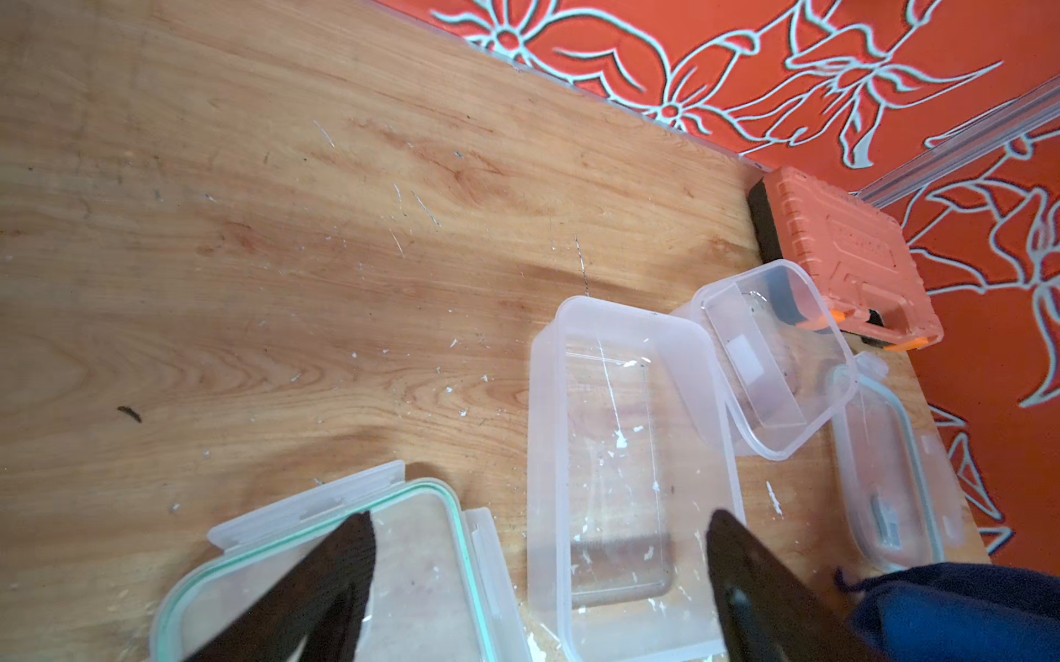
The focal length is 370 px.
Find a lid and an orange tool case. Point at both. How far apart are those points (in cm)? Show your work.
Lid: at (443, 612), depth: about 21.2 cm
Orange tool case: at (819, 228), depth: about 44.5 cm
Offset across the image: about 47.0 cm
Depth offset = 44.5 - 21.2 = 23.3 cm
Distance = sqrt(offset across the image^2 + depth offset^2) = sqrt(47.0^2 + 23.3^2) = 52.5 cm
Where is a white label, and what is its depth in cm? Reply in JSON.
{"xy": [737, 348], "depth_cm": 39.6}
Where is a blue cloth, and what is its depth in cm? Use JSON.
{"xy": [944, 612], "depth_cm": 24.1}
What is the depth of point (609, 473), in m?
0.285
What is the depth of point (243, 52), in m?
0.274
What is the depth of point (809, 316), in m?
0.408
